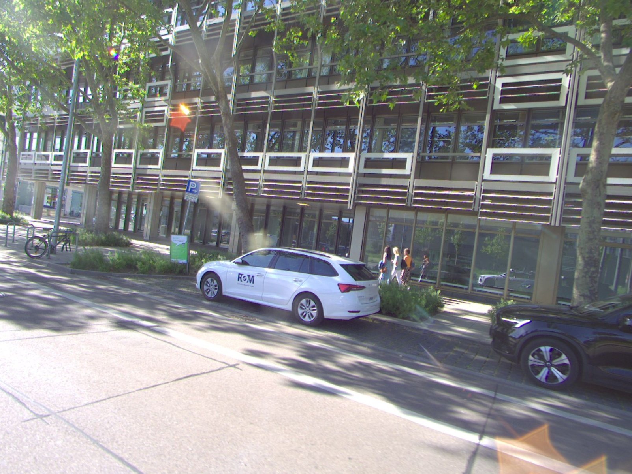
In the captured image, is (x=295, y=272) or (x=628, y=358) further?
(x=295, y=272)

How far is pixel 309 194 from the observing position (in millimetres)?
19116

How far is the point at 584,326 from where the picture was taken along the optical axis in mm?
5747

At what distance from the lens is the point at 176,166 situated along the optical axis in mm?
23962

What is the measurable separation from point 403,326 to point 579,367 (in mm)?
3641

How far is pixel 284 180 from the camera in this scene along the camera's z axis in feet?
61.2

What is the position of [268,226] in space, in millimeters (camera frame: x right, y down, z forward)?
(-2998, -607, 24349)

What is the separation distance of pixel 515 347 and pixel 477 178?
10.7 m

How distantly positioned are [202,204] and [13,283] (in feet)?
71.2

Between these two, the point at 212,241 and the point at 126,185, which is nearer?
the point at 126,185

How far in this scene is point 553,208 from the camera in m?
14.2

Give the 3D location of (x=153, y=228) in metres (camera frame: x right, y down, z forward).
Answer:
(-10.75, -0.54, 25.40)

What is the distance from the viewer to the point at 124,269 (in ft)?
37.9

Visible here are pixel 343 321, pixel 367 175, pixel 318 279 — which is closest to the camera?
pixel 318 279

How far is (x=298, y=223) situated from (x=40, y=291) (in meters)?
20.5

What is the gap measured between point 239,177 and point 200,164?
10125 mm

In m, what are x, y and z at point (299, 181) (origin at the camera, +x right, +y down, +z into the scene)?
(-0.77, -2.52, 18.26)

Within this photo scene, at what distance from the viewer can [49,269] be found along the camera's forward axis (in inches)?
423

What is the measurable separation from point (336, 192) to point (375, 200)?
194 cm

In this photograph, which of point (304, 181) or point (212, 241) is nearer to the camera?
point (304, 181)

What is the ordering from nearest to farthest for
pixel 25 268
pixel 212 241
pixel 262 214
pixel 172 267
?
pixel 25 268
pixel 172 267
pixel 262 214
pixel 212 241

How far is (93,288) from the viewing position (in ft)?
28.4

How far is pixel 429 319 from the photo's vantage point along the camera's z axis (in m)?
10.1
